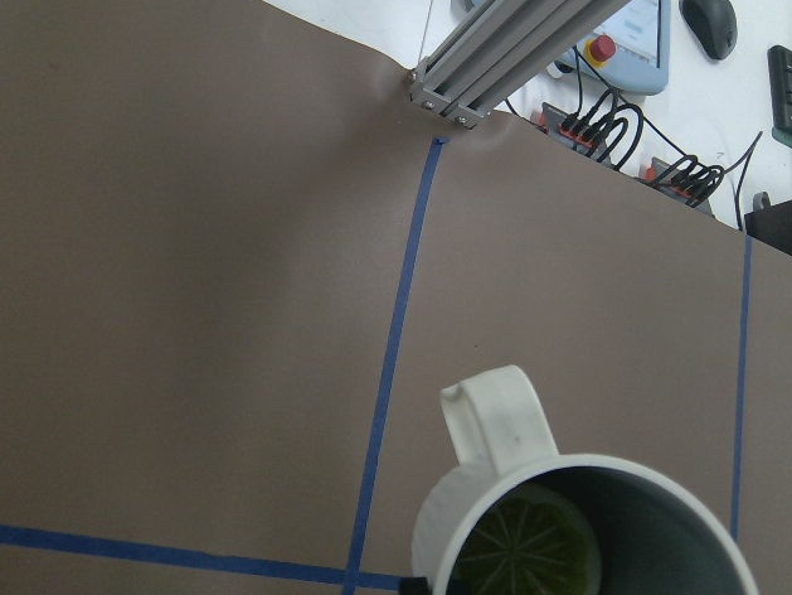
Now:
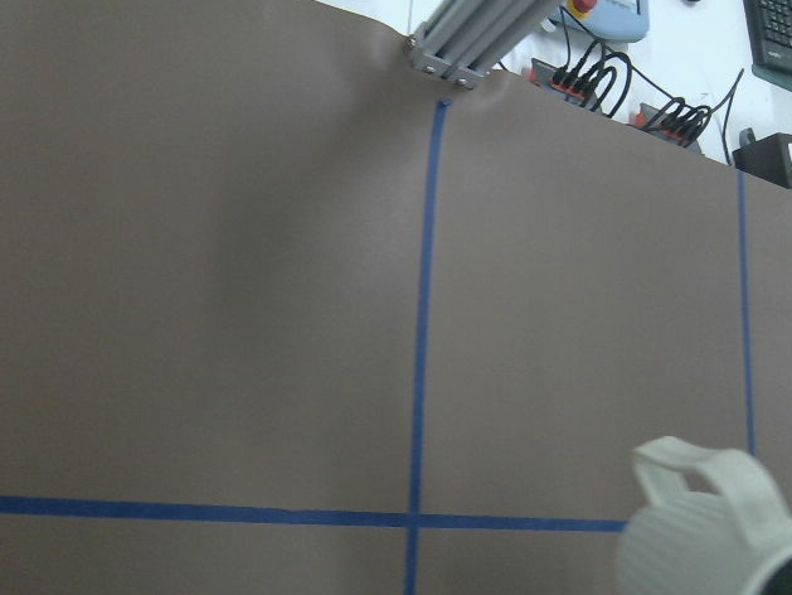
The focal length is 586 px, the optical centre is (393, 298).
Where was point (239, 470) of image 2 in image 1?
[41, 465]
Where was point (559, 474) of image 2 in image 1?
hidden
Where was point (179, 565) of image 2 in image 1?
out of view
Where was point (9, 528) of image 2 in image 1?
out of view
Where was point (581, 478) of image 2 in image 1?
hidden
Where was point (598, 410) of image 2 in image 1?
hidden
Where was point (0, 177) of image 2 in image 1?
out of view
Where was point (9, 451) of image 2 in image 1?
out of view
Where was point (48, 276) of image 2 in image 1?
out of view
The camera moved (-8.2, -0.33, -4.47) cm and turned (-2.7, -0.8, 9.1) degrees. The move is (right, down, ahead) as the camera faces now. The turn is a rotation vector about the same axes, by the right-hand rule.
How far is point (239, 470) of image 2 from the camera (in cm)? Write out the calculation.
Same point in image 1: (41, 465)
Lens distortion: small
Corrected for the turn = (41, 465) rotated by (2.7, 0.8, -9.1) degrees = (85, 486)
Shift in x = 85 - 239 = -154 px
Pixels from centre = 85 - 393 = -308 px
Depth = (focal length · move right - pixels from centre · move ahead) / shift = (586 · (-8.2) - (-308) · (-4.47)) / (-154) = (-4805.2 - 1376.76) / (-154) = -6181.96 / (-154) = 40.1 cm
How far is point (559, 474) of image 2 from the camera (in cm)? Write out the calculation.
Same point in image 1: hidden, so can't triangulate
Estimated depth ≈ 49.0 cm
